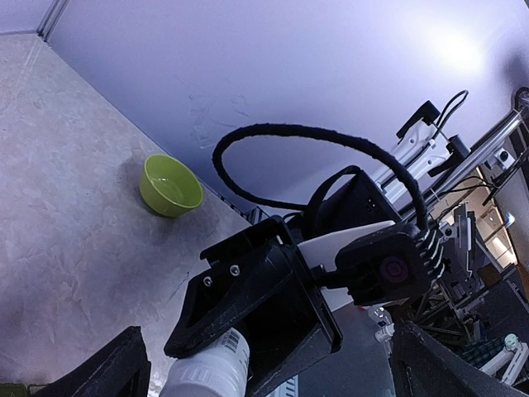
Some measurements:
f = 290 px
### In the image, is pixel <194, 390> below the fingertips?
Yes.

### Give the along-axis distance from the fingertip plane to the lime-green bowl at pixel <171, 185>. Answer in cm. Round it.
39 centimetres in the pointing direction.

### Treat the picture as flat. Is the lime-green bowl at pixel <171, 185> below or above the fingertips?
The lime-green bowl at pixel <171, 185> appears above the fingertips in the picture.

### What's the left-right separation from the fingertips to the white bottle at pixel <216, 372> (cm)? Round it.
It's 2 centimetres to the left.

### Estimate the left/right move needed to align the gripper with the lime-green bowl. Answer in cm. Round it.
About 16 centimetres to the left, I think.

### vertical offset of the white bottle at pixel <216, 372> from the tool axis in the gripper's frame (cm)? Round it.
Estimate: 1 centimetre down.

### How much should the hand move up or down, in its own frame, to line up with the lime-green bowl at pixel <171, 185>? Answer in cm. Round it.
It's 11 centimetres down.

